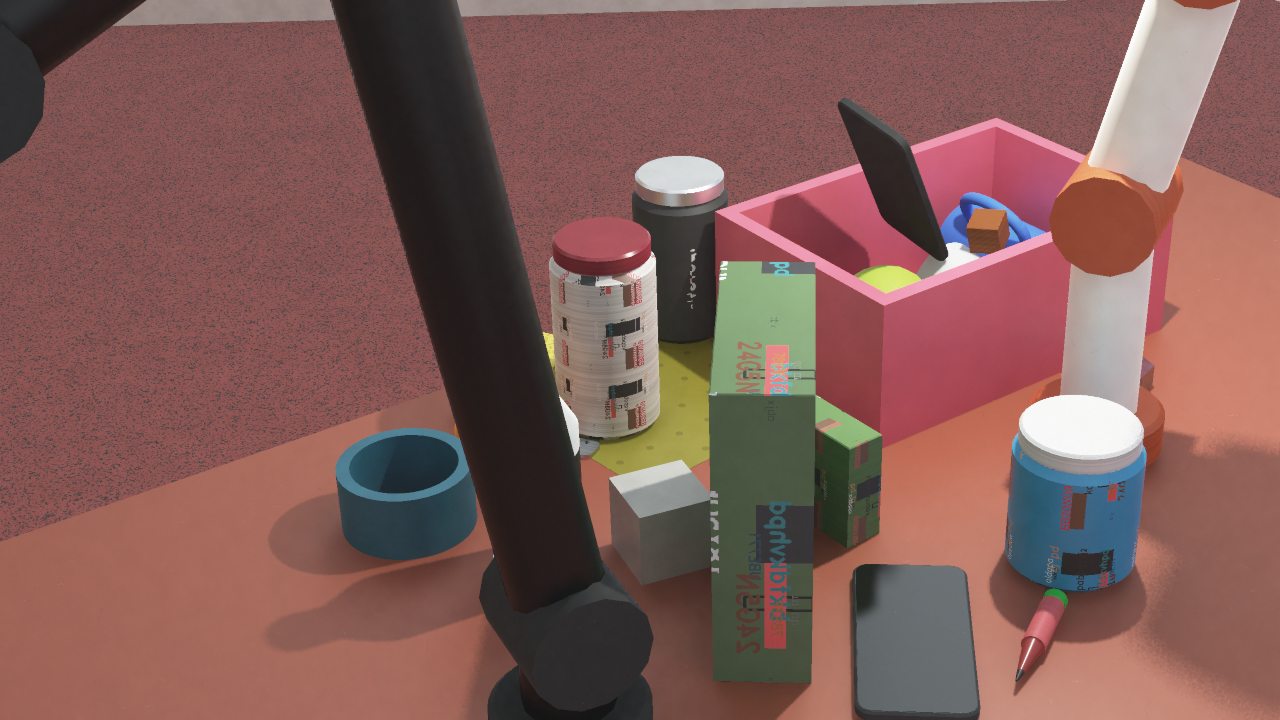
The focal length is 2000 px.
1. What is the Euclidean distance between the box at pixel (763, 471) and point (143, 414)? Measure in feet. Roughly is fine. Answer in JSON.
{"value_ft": 6}
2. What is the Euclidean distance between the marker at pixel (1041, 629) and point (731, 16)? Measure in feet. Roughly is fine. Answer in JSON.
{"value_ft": 10}
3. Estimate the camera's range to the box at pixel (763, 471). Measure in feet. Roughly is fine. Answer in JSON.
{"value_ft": 4}
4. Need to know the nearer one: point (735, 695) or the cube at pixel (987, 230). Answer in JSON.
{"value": "point (735, 695)"}
